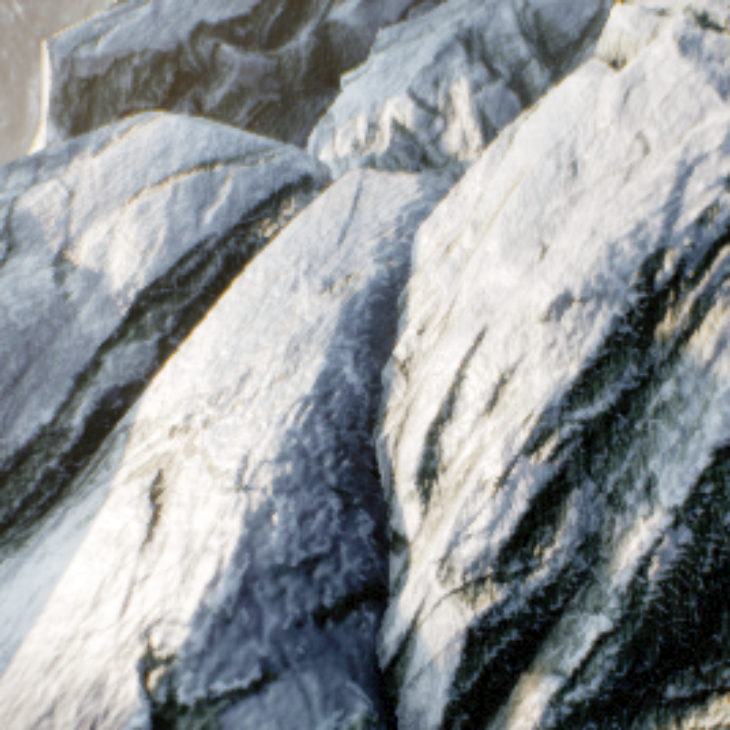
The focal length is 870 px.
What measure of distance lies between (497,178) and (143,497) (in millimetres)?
3085

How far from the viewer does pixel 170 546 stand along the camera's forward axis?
503 cm

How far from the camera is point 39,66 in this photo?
7764cm

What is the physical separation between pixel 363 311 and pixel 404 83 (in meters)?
7.12

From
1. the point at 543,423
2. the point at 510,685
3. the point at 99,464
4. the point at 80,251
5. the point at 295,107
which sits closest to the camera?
the point at 510,685

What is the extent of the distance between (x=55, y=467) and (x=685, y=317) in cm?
607

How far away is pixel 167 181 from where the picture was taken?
10698mm

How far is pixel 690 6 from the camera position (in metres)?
4.79

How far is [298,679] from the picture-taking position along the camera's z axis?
3965 mm

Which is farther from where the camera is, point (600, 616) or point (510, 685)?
point (510, 685)

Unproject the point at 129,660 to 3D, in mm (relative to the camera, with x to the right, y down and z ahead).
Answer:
(-1205, 1526, 4289)

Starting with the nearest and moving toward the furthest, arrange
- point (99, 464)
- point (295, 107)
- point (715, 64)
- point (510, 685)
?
point (510, 685) → point (715, 64) → point (99, 464) → point (295, 107)

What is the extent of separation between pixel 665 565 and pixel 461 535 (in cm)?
91

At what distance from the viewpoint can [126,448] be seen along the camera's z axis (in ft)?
23.4

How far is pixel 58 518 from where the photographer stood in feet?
22.8

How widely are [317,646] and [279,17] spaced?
15219 mm

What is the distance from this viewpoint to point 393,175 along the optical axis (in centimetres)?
789

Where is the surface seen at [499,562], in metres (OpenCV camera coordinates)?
(0.57, 0.85, 3.60)

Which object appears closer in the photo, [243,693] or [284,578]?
[243,693]

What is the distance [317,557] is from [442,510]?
764mm

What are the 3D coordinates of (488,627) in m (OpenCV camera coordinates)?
(0.52, 1.12, 3.54)

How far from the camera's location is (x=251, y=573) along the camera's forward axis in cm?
450

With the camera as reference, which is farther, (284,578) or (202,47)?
(202,47)
